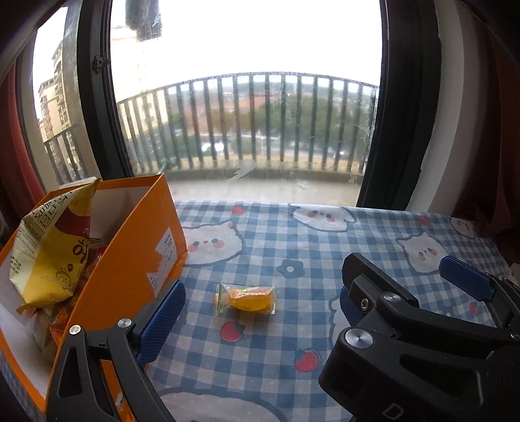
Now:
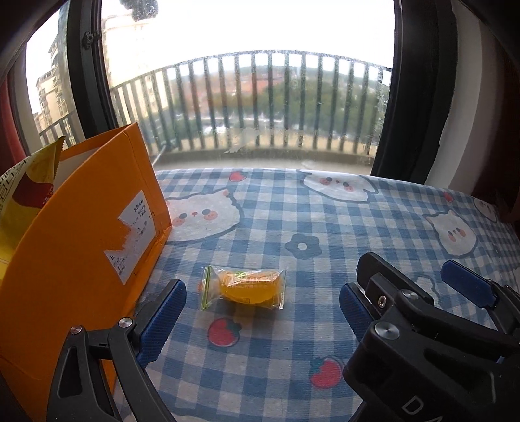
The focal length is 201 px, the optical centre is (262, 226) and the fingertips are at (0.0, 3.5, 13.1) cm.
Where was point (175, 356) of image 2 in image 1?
[195, 350]
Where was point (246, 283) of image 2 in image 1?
[248, 296]
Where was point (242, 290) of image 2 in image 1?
[245, 301]
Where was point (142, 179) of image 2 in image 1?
[169, 219]
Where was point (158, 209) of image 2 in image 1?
[179, 240]
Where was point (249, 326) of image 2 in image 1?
[250, 327]
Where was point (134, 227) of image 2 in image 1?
[164, 255]
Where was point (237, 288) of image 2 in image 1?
[241, 300]
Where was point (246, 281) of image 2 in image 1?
[248, 294]
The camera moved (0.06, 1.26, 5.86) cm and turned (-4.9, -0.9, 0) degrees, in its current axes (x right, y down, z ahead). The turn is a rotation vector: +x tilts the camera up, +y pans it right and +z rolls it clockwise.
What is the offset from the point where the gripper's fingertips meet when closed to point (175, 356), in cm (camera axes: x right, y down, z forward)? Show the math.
In image 1: (195, 350)
Lens distortion: large, but it has little effect on this depth
Without the rotation = (195, 350) rotated by (4.9, 0.9, 0) degrees = (202, 327)
Shift in y = 327 - 356 = -29 px
Pixels from centre = 327 - 226 = 101 px
Depth = (focal length × move down - pixels from centre × move ahead) / shift = (201 × 1.26 - 101 × 5.86) / (-29) = (253.26 - 591.86) / (-29) = -338.6 / (-29) = 11.7 cm
Right of the camera ≈ -6.6 cm
Down from the camera ≈ 9.8 cm
From the fingertips = (right, down, depth) - fingertips = (-6.6, 9.8, 11.7) - (0.0, 3.5, 13.1) = (-6.6, 6.3, -1.4) cm
Would closing now pinch that exact spot? no
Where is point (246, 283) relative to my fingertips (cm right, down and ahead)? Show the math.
In image 1: (248, 296)
Lens distortion: small
Without the rotation = (248, 296) rotated by (4.9, 0.9, 0) degrees = (251, 277)
Shift in y = 277 - 283 = -6 px, too small to triangulate
Depth ≈ 13.2 cm
Right of the camera ≈ -1.1 cm
Down from the camera ≈ 3.9 cm
From the fingertips = (right, down, depth) - fingertips = (-1.1, 3.9, 13.2) - (0.0, 3.5, 13.1) = (-1.1, 0.4, 0.1) cm
Would closing now pinch that exact spot? yes
